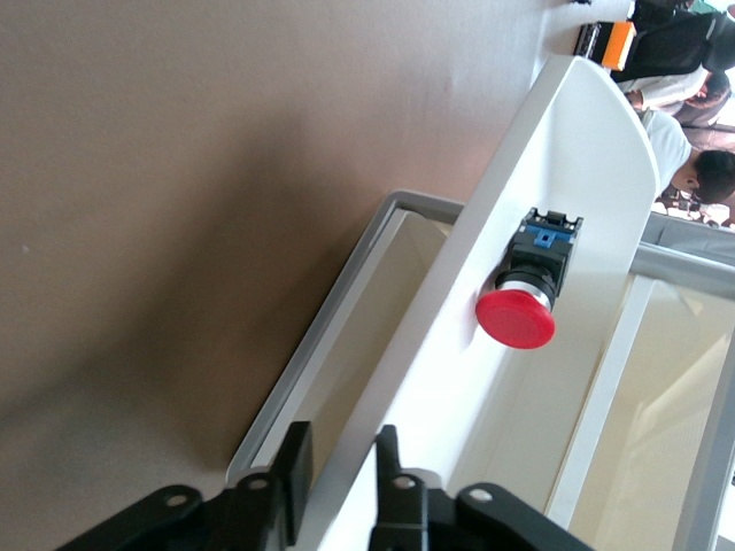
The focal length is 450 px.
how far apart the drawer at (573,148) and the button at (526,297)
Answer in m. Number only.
0.103

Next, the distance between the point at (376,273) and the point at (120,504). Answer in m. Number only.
0.237

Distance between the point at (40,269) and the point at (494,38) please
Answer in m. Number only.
0.489

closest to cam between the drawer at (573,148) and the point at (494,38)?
drawer at (573,148)

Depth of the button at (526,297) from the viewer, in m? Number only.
0.208

